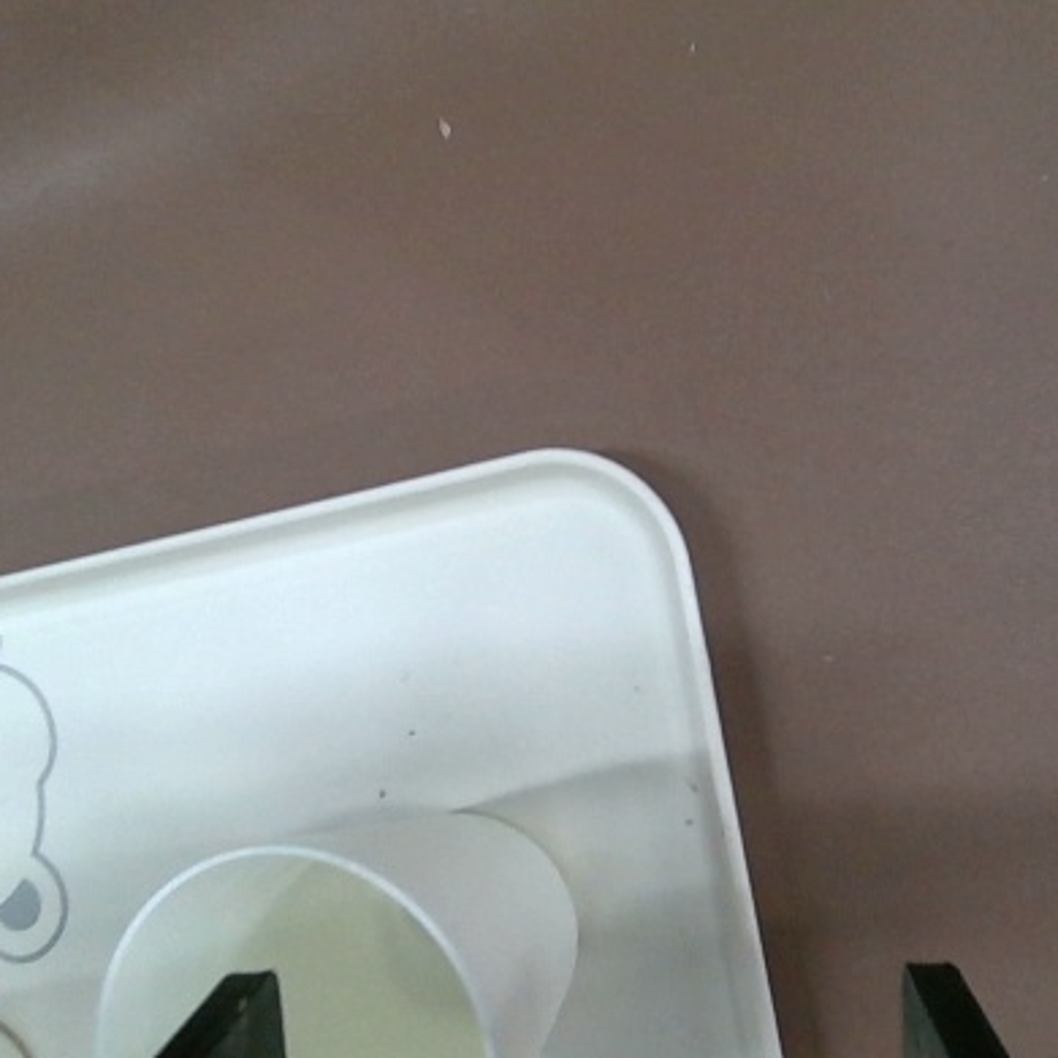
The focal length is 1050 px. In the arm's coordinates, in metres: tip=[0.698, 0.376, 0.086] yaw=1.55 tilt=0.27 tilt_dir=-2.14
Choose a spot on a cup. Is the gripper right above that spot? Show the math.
Cup: pixel (419, 1040)
Spot straight below the gripper: (697, 865)
Error right in the image ≈ -0.067 m
Error up in the image ≈ -0.042 m
Image right, in the arm's axes = (cos(yaw), sin(yaw)) = (cos(1.55), sin(1.55)) = (0.021, 1.000)
Image up, in the arm's axes = (-sin(yaw), cos(yaw)) = (-1.000, 0.021)
Move = error right * image right + error up * image up = -0.067 * (0.021, 1.000) + (-0.042) * (-1.000, 0.021) = (0.041, -0.068) m
Goal = tip + move = (0.698, 0.376) + (0.041, -0.068) = (0.739, 0.308) m
Length of the move = sqrt(0.041^2 + (-0.068)^2) = 0.079 m
Lined up (within 0.02 m)? 0.079 >= 0.02, so no
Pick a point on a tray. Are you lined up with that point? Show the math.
Tray: pixel (473, 638)
Spot straight below the gripper: (697, 865)
Error right in the image ≈ -0.055 m
Error up in the image ≈ 0.054 m
Image right, in the arm's axes = (cos(yaw), sin(yaw)) = (cos(1.55), sin(1.55)) = (0.021, 1.000)
Image up, in the arm's axes = (-sin(yaw), cos(yaw)) = (-1.000, 0.021)
Move = error right * image right + error up * image up = -0.055 * (0.021, 1.000) + 0.054 * (-1.000, 0.021) = (-0.055, -0.054) m
Goal = tip + move = (0.698, 0.376) + (-0.055, -0.054) = (0.643, 0.322) m
Length of the move = sqrt((-0.055)^2 + (-0.054)^2) = 0.077 m
Lined up (within 0.02 m)? 0.077 >= 0.02, so no
